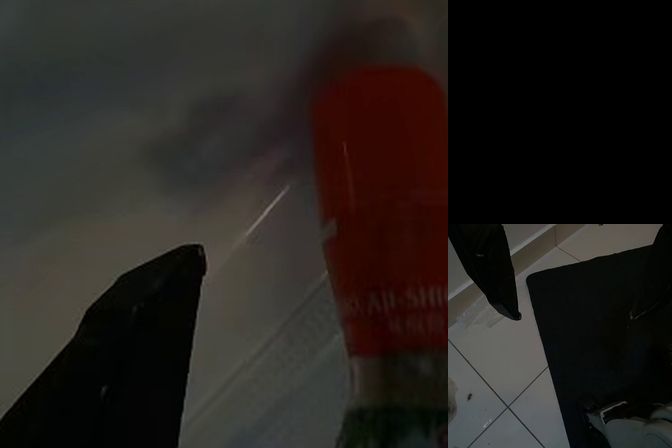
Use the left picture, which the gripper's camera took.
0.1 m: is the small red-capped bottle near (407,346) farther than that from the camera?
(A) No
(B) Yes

B

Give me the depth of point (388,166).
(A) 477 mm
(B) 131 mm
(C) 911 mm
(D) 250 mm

B

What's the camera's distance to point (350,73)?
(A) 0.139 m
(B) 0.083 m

A

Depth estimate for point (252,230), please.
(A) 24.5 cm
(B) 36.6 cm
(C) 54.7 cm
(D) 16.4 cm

D

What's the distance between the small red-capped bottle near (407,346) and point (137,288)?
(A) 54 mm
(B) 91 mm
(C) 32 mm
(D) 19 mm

A

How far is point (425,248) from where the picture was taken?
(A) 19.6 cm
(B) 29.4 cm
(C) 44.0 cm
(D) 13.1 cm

D

